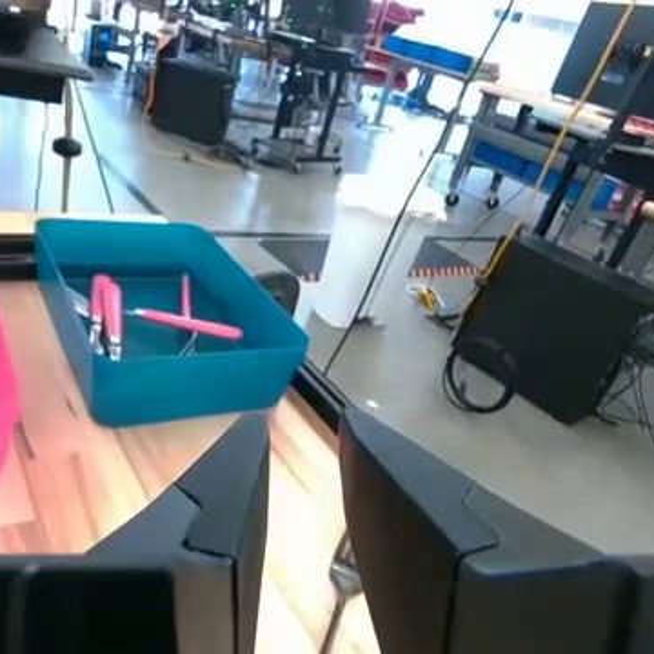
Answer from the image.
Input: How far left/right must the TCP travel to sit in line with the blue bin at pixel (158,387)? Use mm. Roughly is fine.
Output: 82 left
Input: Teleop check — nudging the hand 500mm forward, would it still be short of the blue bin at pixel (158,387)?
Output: No
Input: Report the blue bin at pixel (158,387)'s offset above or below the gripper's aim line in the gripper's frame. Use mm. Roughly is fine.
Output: 139 down
